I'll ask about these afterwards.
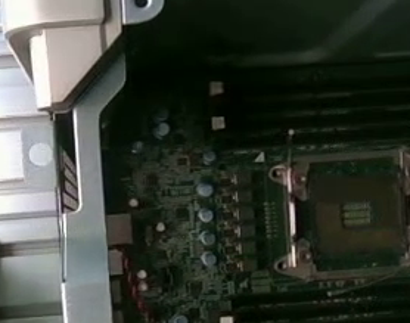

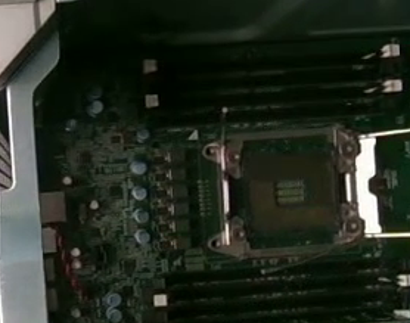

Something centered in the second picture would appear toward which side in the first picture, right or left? Right.
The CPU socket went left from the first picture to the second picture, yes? Yes.
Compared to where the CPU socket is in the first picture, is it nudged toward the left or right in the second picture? Left.
